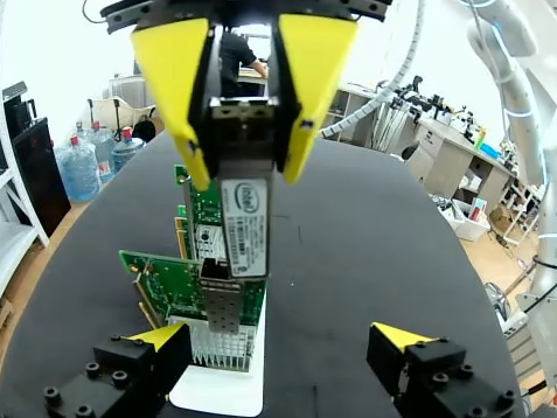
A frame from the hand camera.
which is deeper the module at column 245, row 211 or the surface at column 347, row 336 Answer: The surface at column 347, row 336.
